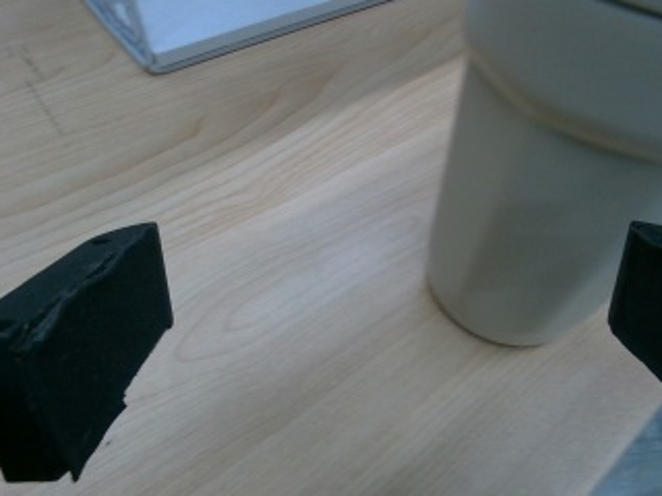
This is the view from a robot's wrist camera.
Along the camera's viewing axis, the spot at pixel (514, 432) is 15.9 centimetres out.
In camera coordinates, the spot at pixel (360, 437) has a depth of 15.9 centimetres.
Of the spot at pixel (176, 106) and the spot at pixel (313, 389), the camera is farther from the spot at pixel (176, 106).
